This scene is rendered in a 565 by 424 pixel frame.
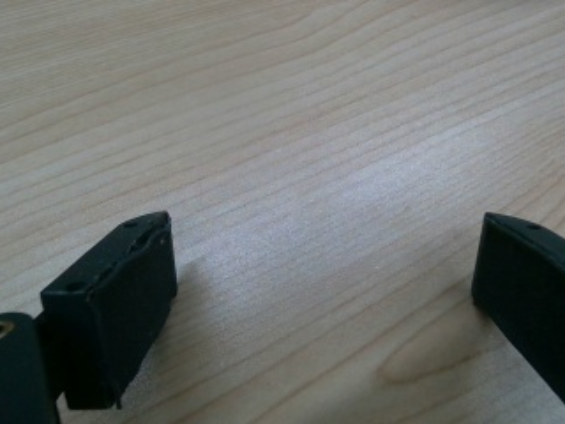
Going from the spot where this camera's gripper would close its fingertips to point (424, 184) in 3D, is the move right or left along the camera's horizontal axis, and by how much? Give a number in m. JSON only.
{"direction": "right", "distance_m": 0.033}

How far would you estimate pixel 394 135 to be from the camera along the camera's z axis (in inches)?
4.98

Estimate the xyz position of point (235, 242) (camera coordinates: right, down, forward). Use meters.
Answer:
(-0.013, 0.009, 0.109)

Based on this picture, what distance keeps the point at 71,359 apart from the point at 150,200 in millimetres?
60

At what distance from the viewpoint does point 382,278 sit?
0.103 meters

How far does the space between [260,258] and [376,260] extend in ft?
0.106

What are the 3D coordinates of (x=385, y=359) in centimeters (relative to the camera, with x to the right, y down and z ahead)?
(2.5, 3.6, 9.3)

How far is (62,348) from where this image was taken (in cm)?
6.3

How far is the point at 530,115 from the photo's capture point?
13.0 centimetres

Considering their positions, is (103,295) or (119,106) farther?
(119,106)

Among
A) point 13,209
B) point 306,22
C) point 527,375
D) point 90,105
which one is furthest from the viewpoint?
point 306,22

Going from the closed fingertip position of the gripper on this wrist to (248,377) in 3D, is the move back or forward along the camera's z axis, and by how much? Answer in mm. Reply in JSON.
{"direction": "back", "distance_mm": 21}

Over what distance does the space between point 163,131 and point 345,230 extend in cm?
6.9

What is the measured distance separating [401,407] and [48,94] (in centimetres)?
15.2

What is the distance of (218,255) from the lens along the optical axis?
4.23 inches

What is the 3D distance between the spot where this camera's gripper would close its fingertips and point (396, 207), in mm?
25

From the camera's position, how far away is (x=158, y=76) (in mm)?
142

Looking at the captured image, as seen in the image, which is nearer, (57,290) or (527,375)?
(57,290)

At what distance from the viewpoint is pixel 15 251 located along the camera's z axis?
0.109m

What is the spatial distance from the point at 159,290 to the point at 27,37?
137 millimetres

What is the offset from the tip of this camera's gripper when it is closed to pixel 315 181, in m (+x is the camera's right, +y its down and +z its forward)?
(-0.001, -0.017, 0.005)

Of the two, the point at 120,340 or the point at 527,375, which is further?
the point at 527,375

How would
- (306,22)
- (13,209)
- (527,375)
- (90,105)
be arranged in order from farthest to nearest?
(306,22)
(90,105)
(13,209)
(527,375)

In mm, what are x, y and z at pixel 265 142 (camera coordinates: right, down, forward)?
(-5, -23, 126)

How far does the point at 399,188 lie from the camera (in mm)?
117

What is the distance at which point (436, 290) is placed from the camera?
0.101m
